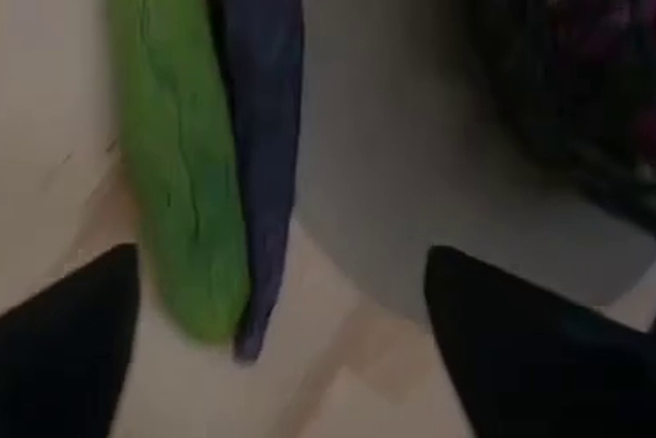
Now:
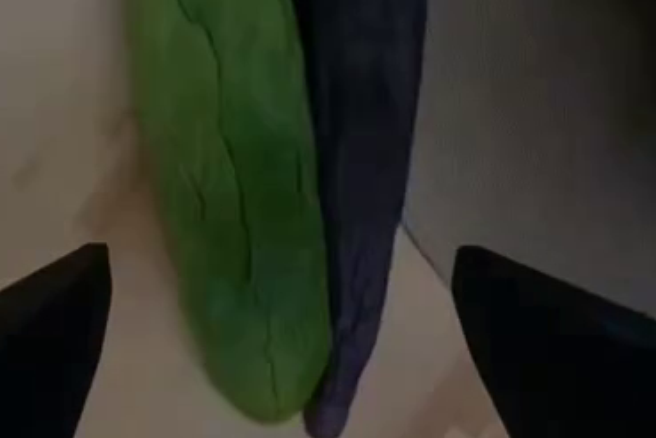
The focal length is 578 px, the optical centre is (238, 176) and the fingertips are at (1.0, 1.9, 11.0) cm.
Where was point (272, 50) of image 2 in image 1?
[209, 100]
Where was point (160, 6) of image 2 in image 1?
[142, 74]
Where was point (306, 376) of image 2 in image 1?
[233, 311]
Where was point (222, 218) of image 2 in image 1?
[181, 205]
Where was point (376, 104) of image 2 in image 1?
[273, 134]
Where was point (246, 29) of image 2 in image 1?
[191, 89]
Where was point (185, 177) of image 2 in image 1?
[158, 178]
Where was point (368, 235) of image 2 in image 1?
[272, 220]
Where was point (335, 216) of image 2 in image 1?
[250, 206]
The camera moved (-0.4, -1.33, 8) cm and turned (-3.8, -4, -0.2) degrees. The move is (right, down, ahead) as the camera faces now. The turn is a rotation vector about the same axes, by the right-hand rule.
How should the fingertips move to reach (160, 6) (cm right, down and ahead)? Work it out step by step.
In image 1: (142, 74)
Lens distortion: small
With the camera's turn undone = (142, 74) rotated by (3.8, 4, 0.2) degrees = (182, 35)
Parallax in y = 35 - 6 = 29 px
Pixels from centre = 35 - 176 = -141 px
Depth = (focal length · move down - pixels from centre · move ahead) / parallax = (578 · (-1.33) - (-141) · 8) / 29 = (-768.74 - (-1128)) / 29 = 359.26 / 29 = 12.4 cm
Right of the camera = (x - centre x) · depth / focal length = (160 - 238) · 12.4 / 578 = -1.7 cm
Down from the camera = (y - centre y) · depth / focal length = (6 - 176) · 12.4 / 578 = -3.6 cm
Offset = (right, down, depth) - fingertips = (-1.7, -3.6, 12.4) - (1.0, 1.9, 11.0) = (-2.7, -5.5, 1.4) cm
Between the fingers? no
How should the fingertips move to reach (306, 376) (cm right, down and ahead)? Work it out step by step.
In image 1: (233, 311)
Lens distortion: small
With the camera's turn undone = (233, 311) rotated by (3.8, 4, 0.2) degrees = (273, 271)
Parallax in y = 271 - 376 = -105 px
Pixels from centre = 271 - 176 = 95 px
Depth = (focal length · move down - pixels from centre · move ahead) / parallax = (578 · (-1.33) - 95 · 8) / (-105) = (-768.74 - 760) / (-105) = -1528.74 / (-105) = 14.6 cm
Right of the camera = (x - centre x) · depth / focal length = (306 - 238) · 14.6 / 578 = 1.7 cm
Down from the camera = (y - centre y) · depth / focal length = (376 - 176) · 14.6 / 578 = 5.1 cm
Offset = (right, down, depth) - fingertips = (1.7, 5.1, 14.6) - (1.0, 1.9, 11.0) = (0.7, 3.2, 3.6) cm
Between the fingers? no
